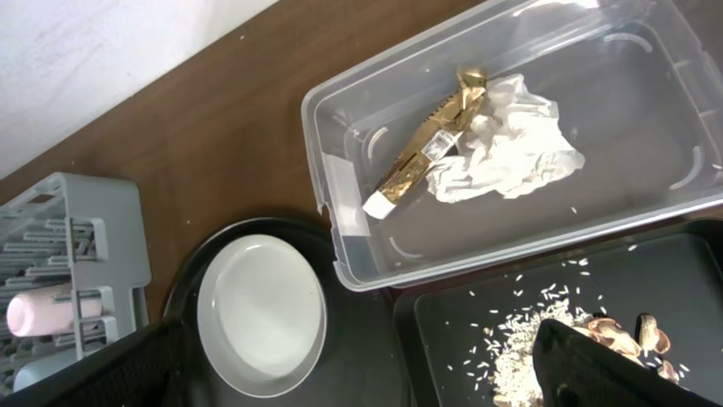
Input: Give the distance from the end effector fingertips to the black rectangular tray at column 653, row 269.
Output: 12.5 inches.
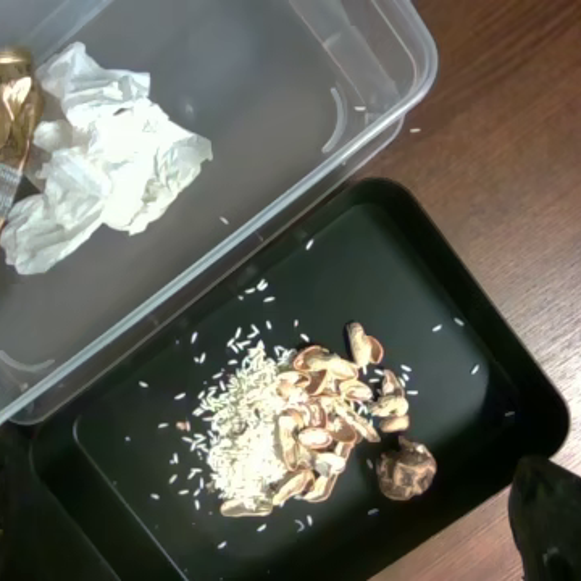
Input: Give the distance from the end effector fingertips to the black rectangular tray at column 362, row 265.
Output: 9.5 inches.
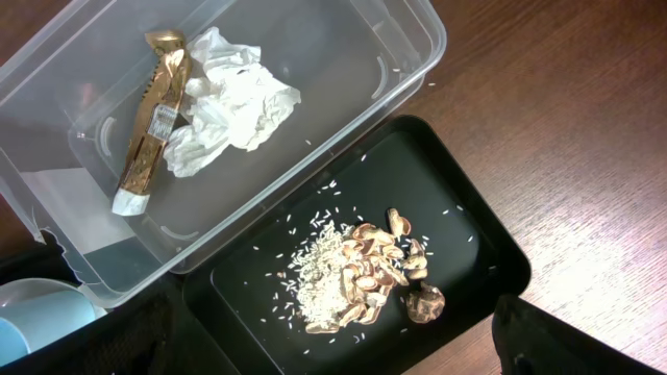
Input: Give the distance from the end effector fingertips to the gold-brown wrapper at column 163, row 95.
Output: 11.1 inches.
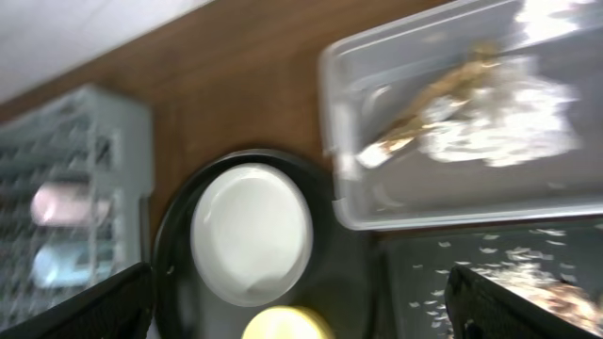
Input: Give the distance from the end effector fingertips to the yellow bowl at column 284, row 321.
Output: 12.0 inches.
